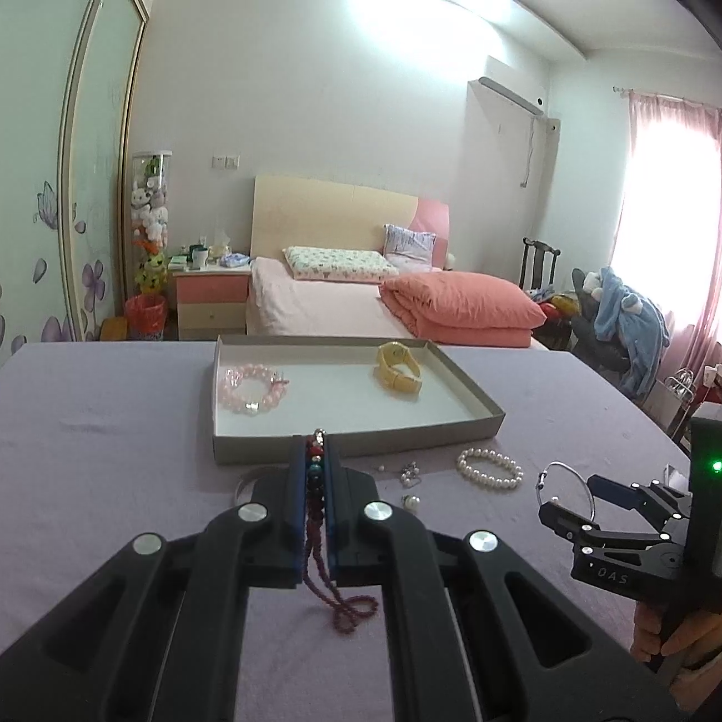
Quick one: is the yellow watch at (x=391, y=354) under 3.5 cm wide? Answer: No.
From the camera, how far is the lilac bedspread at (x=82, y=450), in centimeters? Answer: Approx. 27.6 cm.
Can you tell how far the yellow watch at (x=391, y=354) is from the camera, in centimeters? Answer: Approx. 48.2 cm.
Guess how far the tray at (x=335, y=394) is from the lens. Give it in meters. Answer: Approx. 0.421 m.
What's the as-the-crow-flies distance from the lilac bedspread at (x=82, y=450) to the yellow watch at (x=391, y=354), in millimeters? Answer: Approx. 411 mm.
